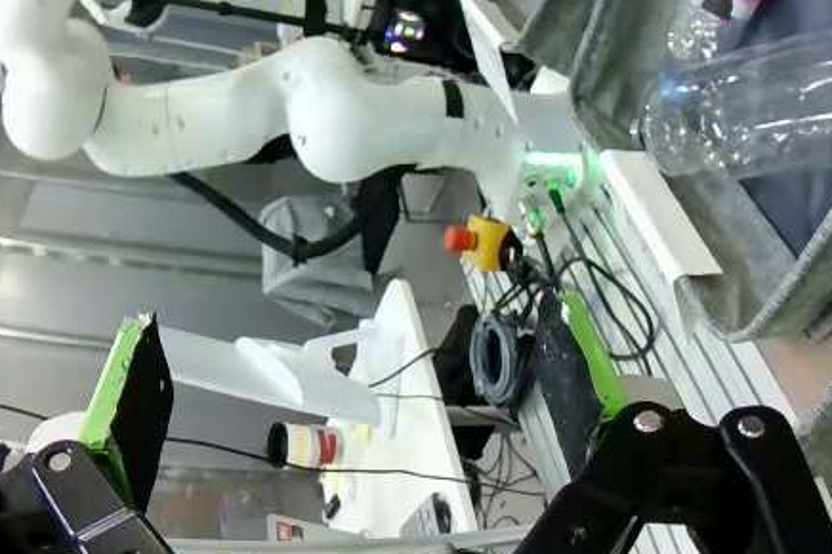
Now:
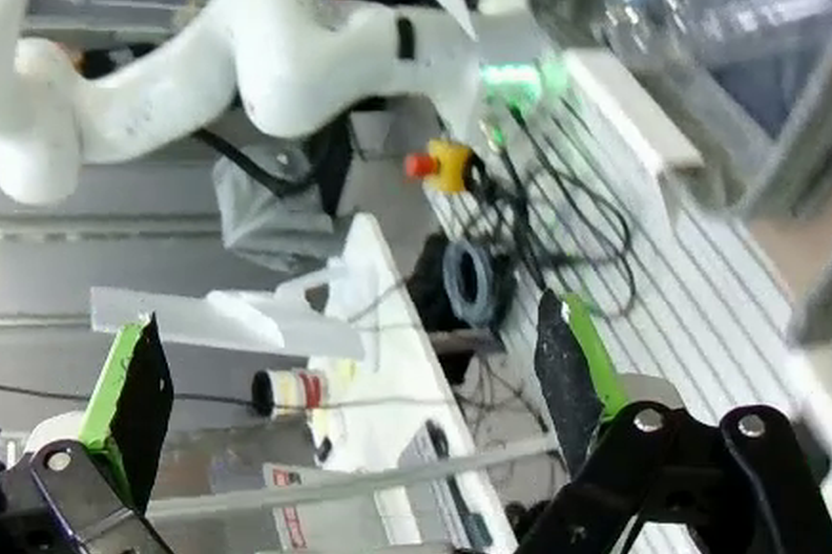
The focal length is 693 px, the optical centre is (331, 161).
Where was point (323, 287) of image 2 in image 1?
[351, 347]
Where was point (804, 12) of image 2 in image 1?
out of view
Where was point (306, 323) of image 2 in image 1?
[328, 382]
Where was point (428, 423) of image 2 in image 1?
[435, 496]
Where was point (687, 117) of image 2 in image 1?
[714, 226]
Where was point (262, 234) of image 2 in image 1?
[301, 283]
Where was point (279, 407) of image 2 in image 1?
[292, 466]
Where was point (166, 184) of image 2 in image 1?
[215, 222]
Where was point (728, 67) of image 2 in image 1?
[758, 179]
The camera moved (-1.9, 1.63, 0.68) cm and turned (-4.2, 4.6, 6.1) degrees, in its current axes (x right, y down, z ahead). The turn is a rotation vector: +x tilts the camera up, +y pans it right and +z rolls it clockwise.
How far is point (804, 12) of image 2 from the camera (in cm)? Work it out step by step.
Match in image 1: out of view, so can't triangulate
Depth: about 33.3 cm
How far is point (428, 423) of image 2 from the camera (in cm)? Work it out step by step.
Match in image 1: (435, 496)
Lens distortion: too large to triangulate
Depth: about 91.3 cm
